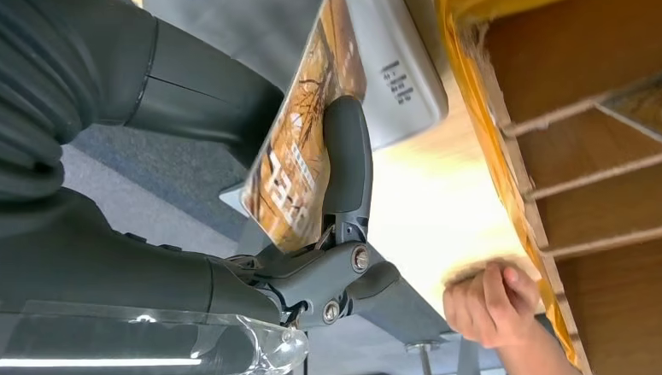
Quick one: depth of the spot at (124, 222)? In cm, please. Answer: 168.2 centimetres.
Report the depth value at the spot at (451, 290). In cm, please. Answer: 39.2 centimetres.
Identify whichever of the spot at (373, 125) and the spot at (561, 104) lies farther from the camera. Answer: The spot at (373, 125).
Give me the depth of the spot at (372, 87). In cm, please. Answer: 14.4 centimetres.
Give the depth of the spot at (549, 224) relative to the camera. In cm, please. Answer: 12.1 centimetres.
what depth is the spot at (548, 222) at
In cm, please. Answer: 12.1 centimetres.
